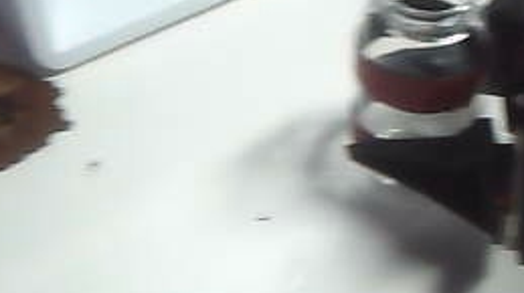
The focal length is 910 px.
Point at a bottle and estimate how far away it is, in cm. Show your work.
Position in the image: (425, 53)
Edge pixels: (358, 42), (485, 51)
Size in pixels = sqrt((485 - 358)**2 + (51 - 42)**2) = 127 px
True size ~ 5.7 cm
Distance = focal length * true size / size in pixels = 910 * 5.7 / 127 = 40.8 cm
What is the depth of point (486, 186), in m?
0.408
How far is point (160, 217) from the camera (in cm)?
47.9
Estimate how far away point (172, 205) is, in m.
0.485
